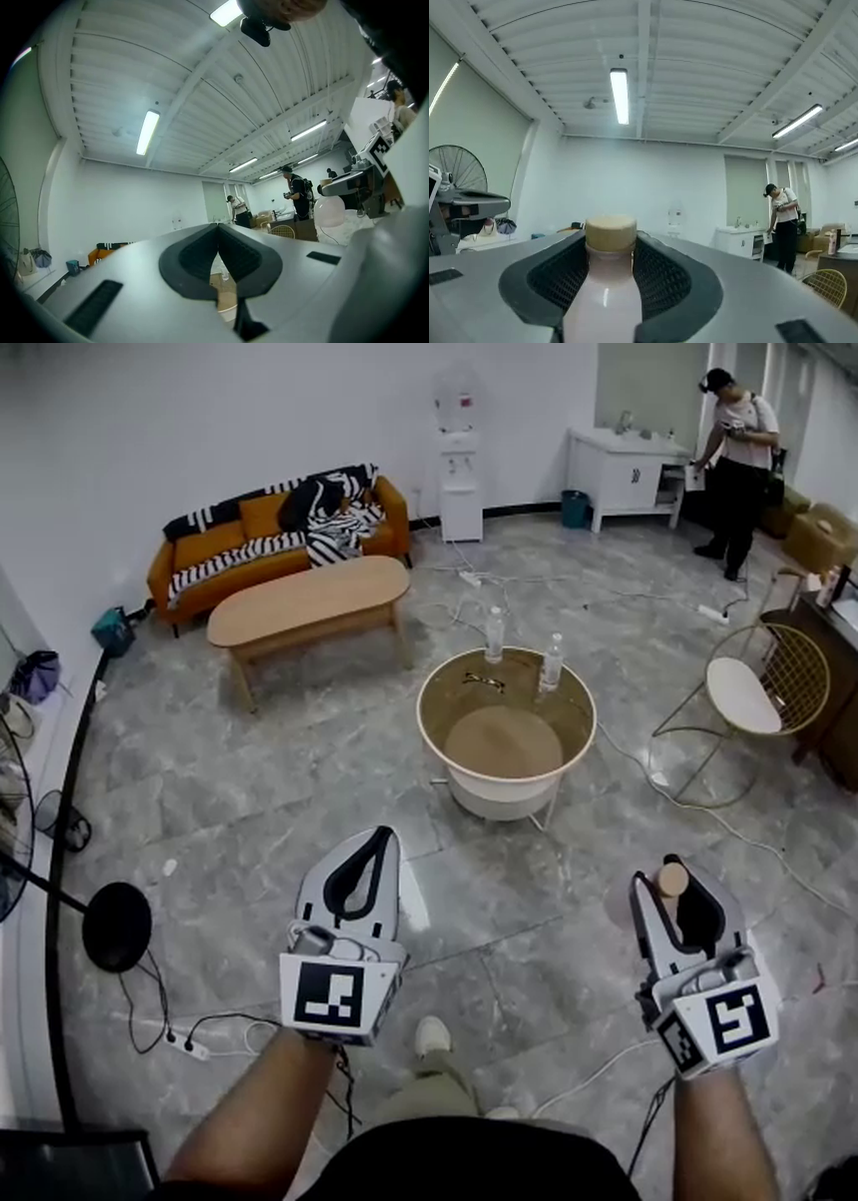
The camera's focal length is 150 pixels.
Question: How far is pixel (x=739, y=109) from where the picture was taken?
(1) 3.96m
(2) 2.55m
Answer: (2)

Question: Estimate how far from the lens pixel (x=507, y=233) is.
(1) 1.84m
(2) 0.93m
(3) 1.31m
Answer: (1)

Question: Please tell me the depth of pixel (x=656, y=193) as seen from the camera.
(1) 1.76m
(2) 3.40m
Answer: (2)

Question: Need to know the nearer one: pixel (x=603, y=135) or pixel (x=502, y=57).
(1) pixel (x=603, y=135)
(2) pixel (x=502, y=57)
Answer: (2)

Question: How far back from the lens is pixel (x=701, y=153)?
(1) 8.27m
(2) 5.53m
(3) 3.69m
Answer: (3)

